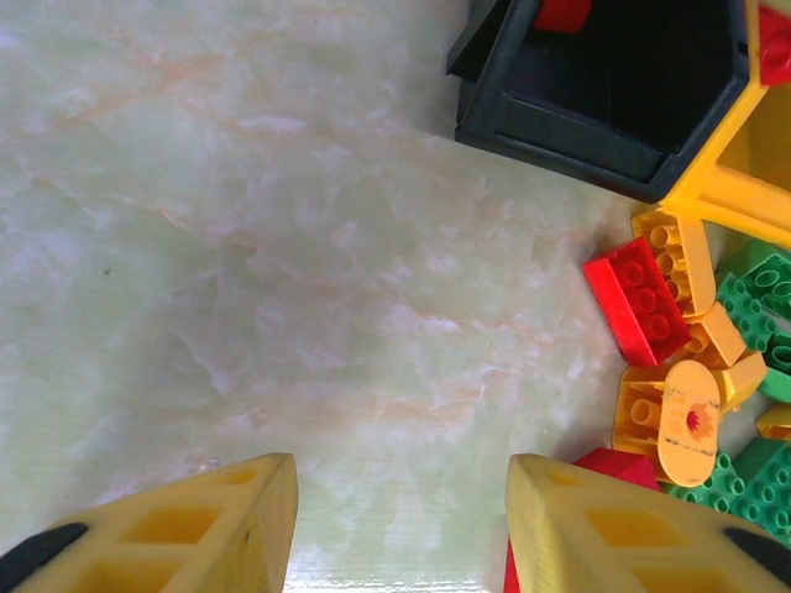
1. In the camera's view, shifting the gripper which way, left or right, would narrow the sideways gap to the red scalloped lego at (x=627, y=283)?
right
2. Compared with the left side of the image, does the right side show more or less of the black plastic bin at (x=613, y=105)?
more
